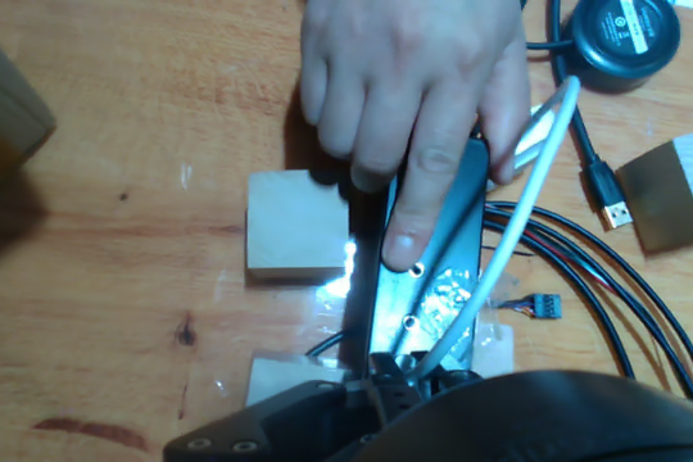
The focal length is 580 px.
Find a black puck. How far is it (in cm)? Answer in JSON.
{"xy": [624, 31], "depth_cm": 32.2}
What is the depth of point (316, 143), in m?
0.336
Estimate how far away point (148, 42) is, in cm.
34.8
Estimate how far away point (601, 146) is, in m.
0.333
